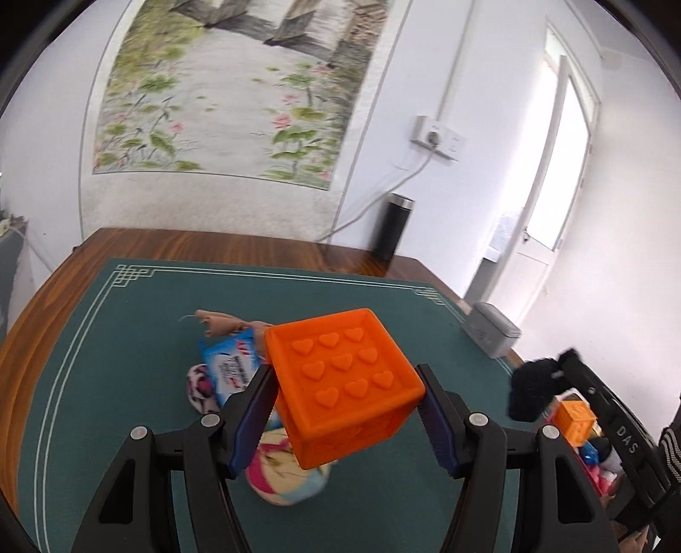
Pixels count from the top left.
Which one is more in the foreground, the surface at (297, 394) or the surface at (233, 370)?
=> the surface at (297, 394)
So which is further, the surface at (489, 406) or the surface at (170, 233)?
=> the surface at (170, 233)
How far does the camera sit from the surface at (156, 317)? (in cm)
=> 29.4 centimeters
